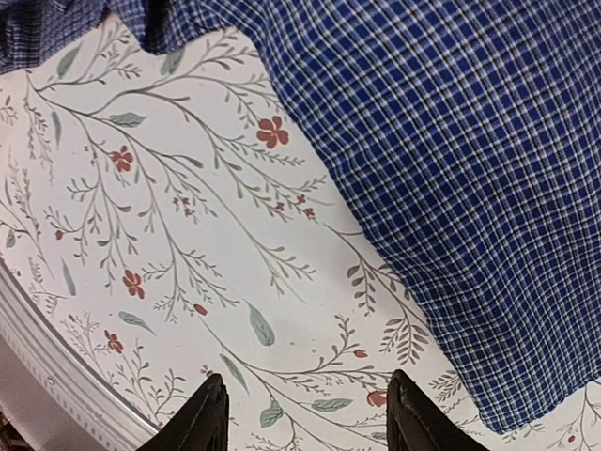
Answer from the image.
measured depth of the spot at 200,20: 123 mm
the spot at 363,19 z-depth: 93 mm
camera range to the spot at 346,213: 133 mm
